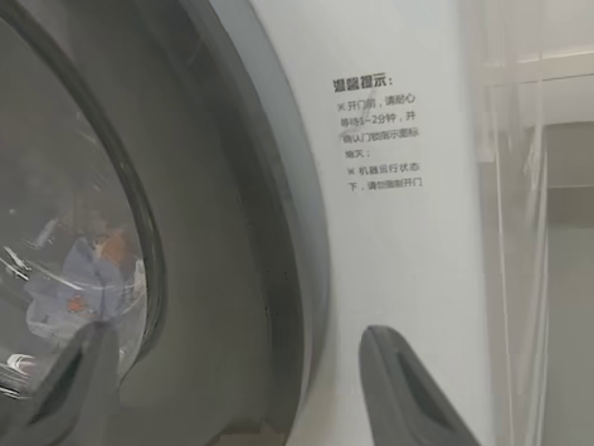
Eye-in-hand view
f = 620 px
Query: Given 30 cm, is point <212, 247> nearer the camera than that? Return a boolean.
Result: true
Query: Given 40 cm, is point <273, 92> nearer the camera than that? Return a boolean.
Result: true
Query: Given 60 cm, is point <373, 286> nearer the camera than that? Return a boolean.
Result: true
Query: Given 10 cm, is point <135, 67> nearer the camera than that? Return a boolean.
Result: false
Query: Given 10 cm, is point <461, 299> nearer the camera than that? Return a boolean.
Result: false
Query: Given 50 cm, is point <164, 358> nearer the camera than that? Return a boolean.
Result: true
